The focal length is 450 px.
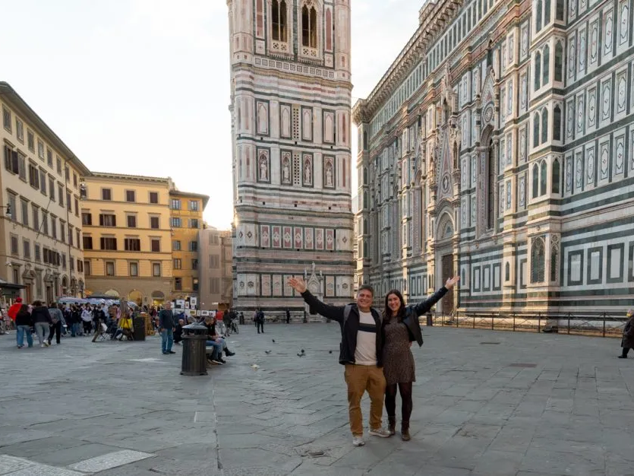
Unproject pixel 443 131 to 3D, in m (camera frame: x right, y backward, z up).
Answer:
(9.32, -33.33, 7.84)

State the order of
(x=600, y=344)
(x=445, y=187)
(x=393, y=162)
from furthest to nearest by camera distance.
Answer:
(x=393, y=162) → (x=445, y=187) → (x=600, y=344)

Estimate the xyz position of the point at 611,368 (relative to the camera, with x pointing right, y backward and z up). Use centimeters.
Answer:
(642, -994, -284)

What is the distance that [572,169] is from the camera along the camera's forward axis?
21.5 meters

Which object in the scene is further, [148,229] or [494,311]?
[148,229]

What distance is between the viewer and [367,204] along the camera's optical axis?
165ft

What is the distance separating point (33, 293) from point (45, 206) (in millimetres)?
7575

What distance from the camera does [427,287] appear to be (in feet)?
115

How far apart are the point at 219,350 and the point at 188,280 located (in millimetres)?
52223

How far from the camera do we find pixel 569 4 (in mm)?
21908

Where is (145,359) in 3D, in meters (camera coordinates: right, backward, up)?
(-4.61, -12.03, -3.25)

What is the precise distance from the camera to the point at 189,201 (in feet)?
204

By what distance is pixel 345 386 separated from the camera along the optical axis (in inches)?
323

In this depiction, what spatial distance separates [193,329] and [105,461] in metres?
5.20

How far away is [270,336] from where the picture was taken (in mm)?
22072

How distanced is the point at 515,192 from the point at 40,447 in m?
24.7

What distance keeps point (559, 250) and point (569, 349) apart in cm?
947

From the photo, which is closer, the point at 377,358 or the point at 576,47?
the point at 377,358

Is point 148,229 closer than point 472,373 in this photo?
No

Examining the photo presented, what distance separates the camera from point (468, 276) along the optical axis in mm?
29320

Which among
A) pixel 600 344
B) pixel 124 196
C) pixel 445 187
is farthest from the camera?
pixel 124 196

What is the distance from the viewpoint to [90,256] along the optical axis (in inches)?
2034

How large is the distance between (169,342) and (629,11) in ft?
71.6
